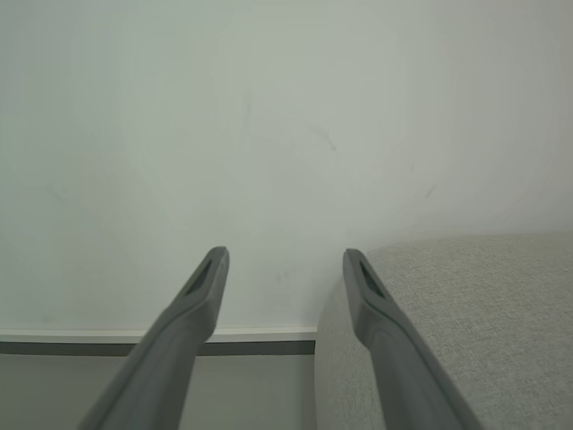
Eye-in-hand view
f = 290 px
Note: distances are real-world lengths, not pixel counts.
How far off is the spot at pixel (552, 374) from the spot at pixel (347, 95)?
Answer: Approximately 33.5cm.
quick q: the spot at pixel (417, 151) farther from cam than the spot at pixel (200, 384)?
Answer: no
Does the spot at pixel (347, 95) lie farther from the camera than the spot at pixel (552, 374)?
Answer: yes
Is the spot at pixel (409, 205) in front of the spot at pixel (271, 49), as seen from the camera?
Answer: no
How far off is the spot at pixel (102, 138) from the spot at pixel (271, 49)?
Answer: The distance is about 25.6cm.
